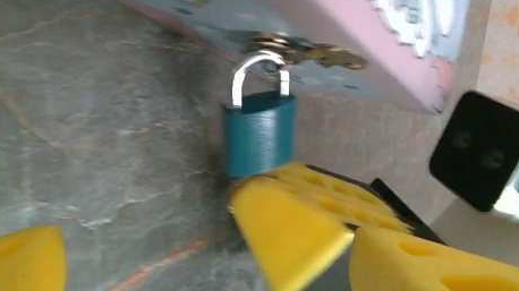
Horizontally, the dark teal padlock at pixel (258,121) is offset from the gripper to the right.
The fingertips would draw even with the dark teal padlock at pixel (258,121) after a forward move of 5.1 centimeters.
